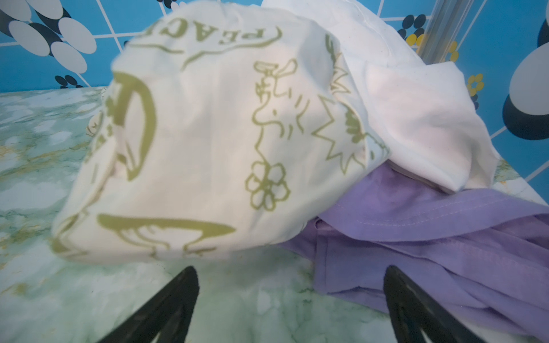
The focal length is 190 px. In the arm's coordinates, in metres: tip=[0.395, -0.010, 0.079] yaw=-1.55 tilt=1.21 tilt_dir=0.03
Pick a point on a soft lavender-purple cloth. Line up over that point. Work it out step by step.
Soft lavender-purple cloth: pixel (467, 242)
Spot straight below the gripper: (288, 302)
Gap right in the image ≈ 0.123 m
Gap up in the image ≈ 0.023 m
Image right, in the arm's axes = (cos(yaw), sin(yaw)) = (cos(-1.55), sin(-1.55)) = (0.021, -1.000)
Image up, in the arm's axes = (-sin(yaw), cos(yaw)) = (1.000, 0.021)
Move = gap right × image right + gap up × image up = 0.123 × (0.021, -1.000) + 0.023 × (1.000, 0.021) = (0.026, -0.123) m
Target = tip + move = (0.395, -0.010) + (0.026, -0.123) = (0.421, -0.133) m
Distance to move = √(0.026² + (-0.123)²) = 0.126 m
Lined up to begin with (within 0.02 m)? 0.126 ≥ 0.02, so no
